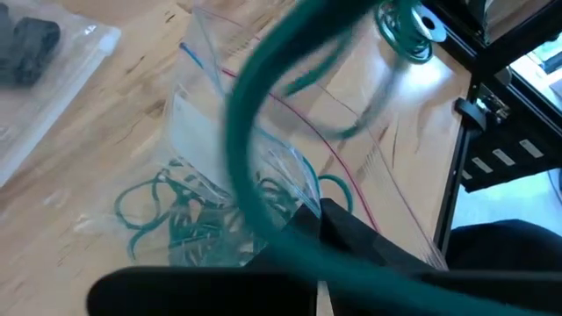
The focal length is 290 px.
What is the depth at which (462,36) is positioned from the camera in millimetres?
468

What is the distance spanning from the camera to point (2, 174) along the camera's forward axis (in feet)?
0.559

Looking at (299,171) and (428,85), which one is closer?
(299,171)

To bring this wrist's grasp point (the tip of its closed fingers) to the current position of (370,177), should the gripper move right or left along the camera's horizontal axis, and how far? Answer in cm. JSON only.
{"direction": "right", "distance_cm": 7.9}

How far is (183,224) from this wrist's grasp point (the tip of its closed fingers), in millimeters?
127

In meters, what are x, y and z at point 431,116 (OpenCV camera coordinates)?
(0.198, -0.059, 0.378)

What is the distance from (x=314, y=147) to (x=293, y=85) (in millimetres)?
73

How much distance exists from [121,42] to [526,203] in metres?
2.055

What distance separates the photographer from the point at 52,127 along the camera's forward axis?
19.4 centimetres

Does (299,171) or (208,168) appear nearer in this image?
(208,168)

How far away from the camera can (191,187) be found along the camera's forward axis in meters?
0.216

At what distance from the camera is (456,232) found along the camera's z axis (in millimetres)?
590

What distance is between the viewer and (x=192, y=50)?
266 mm

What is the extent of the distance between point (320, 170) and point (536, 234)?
0.464 meters

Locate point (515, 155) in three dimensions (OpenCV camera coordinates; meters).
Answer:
(0.420, -0.008, 0.508)

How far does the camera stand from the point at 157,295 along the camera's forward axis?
3.5 cm

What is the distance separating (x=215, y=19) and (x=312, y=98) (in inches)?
5.08

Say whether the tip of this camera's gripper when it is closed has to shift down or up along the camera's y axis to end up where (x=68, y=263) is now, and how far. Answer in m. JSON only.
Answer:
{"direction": "down", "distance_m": 0.043}

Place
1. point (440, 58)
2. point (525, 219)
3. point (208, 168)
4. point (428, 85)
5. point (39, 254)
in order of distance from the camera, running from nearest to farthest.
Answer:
point (39, 254), point (208, 168), point (428, 85), point (440, 58), point (525, 219)

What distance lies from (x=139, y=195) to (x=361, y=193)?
19.6 centimetres

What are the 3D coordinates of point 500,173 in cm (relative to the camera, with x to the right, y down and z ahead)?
(42.0, 2.5, 54.6)

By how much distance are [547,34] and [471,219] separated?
118.6 centimetres

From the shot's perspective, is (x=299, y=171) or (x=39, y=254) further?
(x=299, y=171)

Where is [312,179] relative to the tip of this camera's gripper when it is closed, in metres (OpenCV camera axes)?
(0.016, -0.001, 0.154)

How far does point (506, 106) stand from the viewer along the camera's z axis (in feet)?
1.549

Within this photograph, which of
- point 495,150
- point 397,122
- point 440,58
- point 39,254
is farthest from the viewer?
point 495,150

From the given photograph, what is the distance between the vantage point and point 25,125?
0.180m
